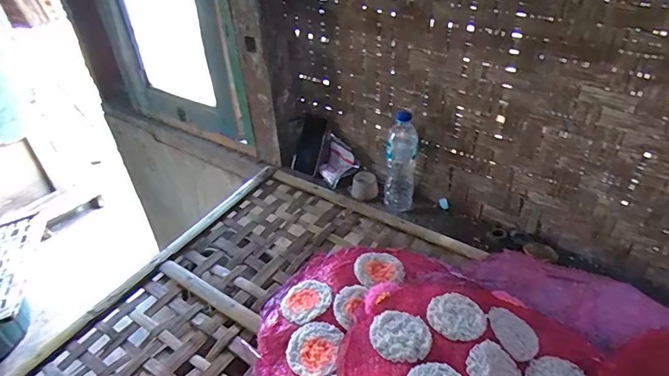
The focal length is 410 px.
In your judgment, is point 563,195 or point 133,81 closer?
point 563,195

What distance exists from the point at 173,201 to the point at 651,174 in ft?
4.448

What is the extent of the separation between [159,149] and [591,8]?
1137 mm

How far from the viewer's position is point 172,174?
54.15 inches

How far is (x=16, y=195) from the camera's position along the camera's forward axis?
1.778m

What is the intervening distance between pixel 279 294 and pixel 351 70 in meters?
0.493

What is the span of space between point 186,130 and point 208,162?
0.124 meters

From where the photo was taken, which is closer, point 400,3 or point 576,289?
point 576,289

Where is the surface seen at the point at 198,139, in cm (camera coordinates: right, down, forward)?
(-38.3, -13.8, 116.4)

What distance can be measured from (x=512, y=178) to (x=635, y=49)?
0.295 m

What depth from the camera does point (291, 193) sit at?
822 mm

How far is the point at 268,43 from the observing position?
860 mm

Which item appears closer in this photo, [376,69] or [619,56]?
[619,56]

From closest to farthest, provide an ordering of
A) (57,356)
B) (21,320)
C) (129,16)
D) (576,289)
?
(57,356) → (576,289) → (129,16) → (21,320)

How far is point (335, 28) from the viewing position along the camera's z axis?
84.0 cm

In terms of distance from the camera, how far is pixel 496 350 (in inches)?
20.97

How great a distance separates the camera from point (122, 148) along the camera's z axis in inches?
58.66

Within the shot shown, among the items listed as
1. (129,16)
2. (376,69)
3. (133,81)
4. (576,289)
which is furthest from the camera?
(133,81)

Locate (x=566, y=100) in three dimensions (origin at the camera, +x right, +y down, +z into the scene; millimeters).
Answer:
(363, -138, 646)

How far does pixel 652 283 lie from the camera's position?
733mm

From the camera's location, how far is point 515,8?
0.617 meters

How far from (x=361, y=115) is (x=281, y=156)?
0.246 metres

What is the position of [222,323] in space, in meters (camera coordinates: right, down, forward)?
(-0.165, 0.201, 0.610)
